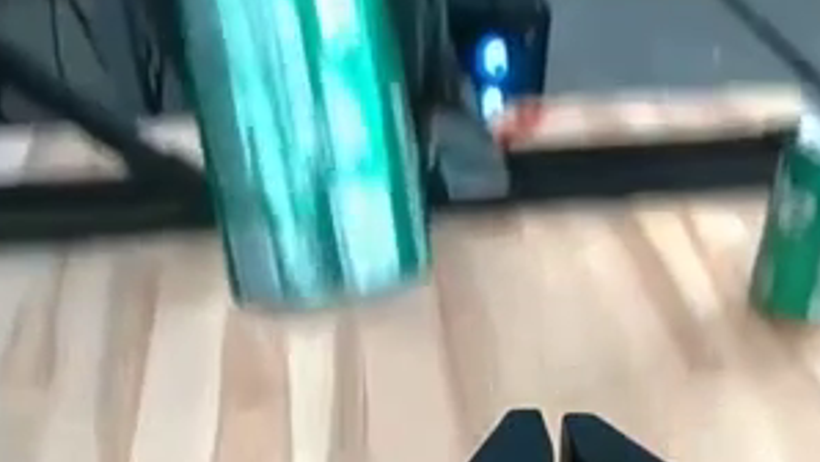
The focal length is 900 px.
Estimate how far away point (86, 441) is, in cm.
49.3
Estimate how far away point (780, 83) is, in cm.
279.3
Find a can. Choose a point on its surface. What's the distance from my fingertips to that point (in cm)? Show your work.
Where the fingertips would meet: pixel (574, 456), depth ≈ 10.9 cm
Can: pixel (287, 37), depth ≈ 24.9 cm
Ahead = object depth − fingertip depth = 24.9 − 10.9 = 14.0 cm
Right of the fingertips ≈ -6.6 cm
Down from the fingertips ≈ -9.3 cm
Straight-line distance = √(ahead² + right² + down²) = √(14.0² + (-6.6)² + (-9.3)²) = 18.1 cm
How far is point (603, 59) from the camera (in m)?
2.894
